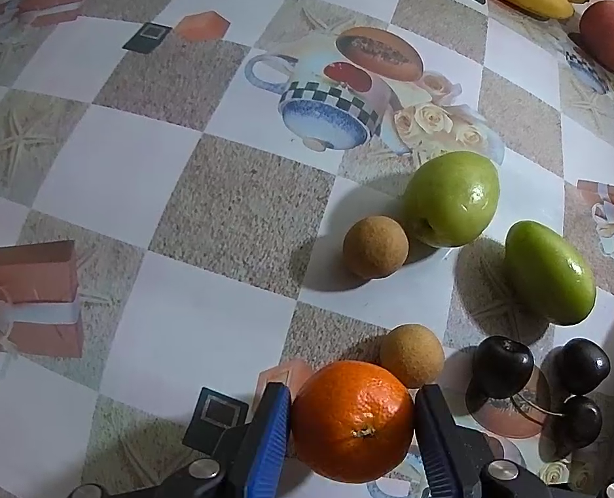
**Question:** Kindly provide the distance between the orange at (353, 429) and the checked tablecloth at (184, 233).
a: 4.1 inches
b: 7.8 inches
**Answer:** a

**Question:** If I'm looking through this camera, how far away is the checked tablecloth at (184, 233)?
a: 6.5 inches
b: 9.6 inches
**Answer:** a

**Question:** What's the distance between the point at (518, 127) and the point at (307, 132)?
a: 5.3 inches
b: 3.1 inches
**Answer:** a

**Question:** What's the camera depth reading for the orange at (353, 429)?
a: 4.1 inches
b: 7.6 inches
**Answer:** a

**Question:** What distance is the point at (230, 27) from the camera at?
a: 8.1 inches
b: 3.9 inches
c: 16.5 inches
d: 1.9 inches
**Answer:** a

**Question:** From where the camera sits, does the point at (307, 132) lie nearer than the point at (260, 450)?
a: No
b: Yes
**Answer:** a

